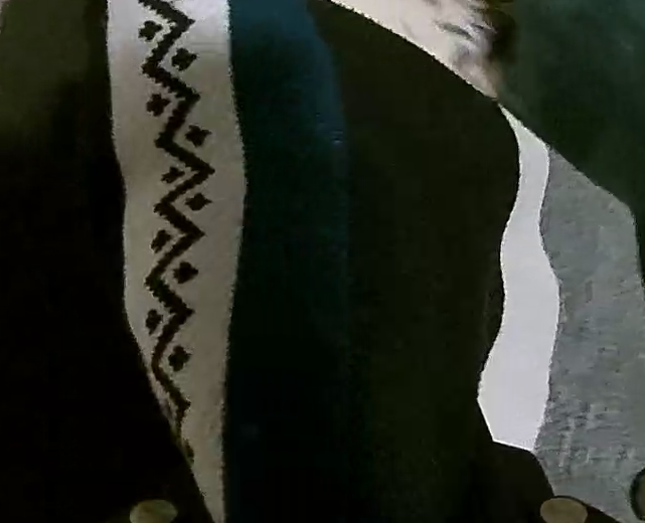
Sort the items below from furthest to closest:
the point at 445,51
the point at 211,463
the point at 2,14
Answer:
1. the point at 445,51
2. the point at 2,14
3. the point at 211,463

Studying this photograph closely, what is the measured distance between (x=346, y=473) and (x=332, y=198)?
0.149 ft

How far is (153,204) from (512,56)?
0.396 metres

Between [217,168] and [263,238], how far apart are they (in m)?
0.015

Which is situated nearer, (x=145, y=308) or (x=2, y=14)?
(x=145, y=308)

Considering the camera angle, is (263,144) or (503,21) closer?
(263,144)

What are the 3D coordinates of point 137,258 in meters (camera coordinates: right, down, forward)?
(-0.032, 0.000, 0.102)

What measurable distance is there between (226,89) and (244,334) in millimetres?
43

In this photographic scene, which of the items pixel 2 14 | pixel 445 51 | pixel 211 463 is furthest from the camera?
pixel 445 51

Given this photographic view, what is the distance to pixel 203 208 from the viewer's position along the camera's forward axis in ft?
0.326

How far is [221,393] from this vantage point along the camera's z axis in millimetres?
93

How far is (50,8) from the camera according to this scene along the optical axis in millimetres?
234

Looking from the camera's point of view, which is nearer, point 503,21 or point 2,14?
point 2,14

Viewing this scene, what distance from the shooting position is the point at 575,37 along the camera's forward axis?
0.383 m

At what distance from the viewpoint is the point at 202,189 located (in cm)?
10.0

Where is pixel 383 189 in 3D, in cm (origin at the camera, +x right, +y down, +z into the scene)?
(1.1, -1.3, 11.2)

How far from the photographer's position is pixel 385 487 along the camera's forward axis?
0.300 feet

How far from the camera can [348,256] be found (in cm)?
10.2

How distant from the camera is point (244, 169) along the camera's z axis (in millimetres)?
100

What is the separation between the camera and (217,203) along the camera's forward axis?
9.9 centimetres

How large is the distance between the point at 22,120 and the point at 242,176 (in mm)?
161

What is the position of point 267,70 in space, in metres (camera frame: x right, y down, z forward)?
(-0.010, -0.035, 0.107)
